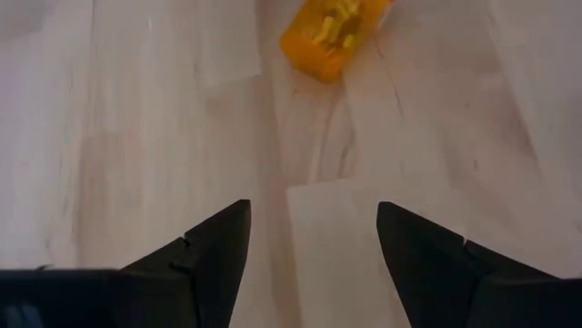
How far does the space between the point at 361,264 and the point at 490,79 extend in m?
0.137

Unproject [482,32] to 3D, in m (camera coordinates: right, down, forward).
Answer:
(0.122, -0.087, 0.188)

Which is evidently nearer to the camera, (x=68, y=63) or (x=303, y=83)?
(x=303, y=83)

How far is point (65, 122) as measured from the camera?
218 millimetres

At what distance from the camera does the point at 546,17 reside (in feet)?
0.603

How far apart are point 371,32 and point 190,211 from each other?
0.168 metres

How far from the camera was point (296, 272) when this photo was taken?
0.168 m

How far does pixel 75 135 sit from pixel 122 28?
0.303 feet

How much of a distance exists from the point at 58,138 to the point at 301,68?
185mm

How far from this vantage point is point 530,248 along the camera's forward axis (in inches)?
6.05

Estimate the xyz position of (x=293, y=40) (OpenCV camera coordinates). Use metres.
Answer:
(0.000, -0.076, 0.177)

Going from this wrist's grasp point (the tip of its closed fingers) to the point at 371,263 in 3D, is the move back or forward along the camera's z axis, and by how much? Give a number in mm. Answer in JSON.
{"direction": "forward", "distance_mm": 54}

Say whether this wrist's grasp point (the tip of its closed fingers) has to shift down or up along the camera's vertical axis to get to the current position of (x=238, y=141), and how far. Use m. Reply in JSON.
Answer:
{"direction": "up", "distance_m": 0.036}

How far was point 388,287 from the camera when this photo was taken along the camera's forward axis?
0.159 metres

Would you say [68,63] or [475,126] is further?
[68,63]

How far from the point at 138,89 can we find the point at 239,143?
3.61 inches

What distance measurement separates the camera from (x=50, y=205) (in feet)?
0.664

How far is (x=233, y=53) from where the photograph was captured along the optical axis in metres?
0.212

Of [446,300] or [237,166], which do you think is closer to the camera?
[446,300]

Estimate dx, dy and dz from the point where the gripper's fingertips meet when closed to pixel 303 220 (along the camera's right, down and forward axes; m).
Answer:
(-0.004, 0.013, 0.065)

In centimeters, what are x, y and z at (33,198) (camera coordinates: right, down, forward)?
(-18.4, 2.2, 20.6)

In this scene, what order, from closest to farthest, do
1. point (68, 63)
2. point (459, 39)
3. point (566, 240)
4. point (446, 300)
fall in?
point (446, 300), point (566, 240), point (459, 39), point (68, 63)

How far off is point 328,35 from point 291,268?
0.455 ft

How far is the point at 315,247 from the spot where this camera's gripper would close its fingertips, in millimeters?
66

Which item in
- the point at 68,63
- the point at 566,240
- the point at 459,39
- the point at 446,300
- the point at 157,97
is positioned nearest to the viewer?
the point at 446,300

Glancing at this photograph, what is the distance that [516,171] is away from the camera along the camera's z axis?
16.4cm

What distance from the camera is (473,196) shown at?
16.4 cm
